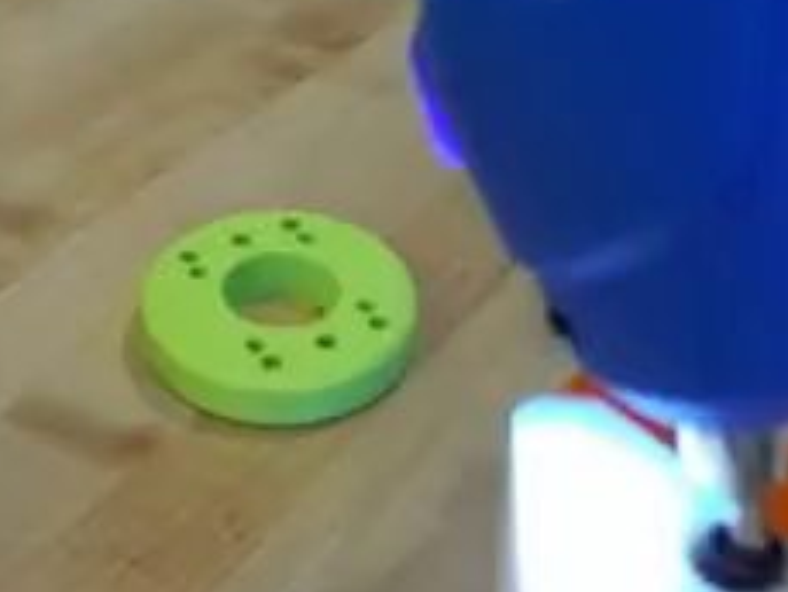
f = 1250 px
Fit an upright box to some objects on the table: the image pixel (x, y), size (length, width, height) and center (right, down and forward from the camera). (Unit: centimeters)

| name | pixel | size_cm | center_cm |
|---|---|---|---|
| green ring | [270, 318] | [8.4, 7.9, 2.1] | [-3.7, 0.9, 40.8] |

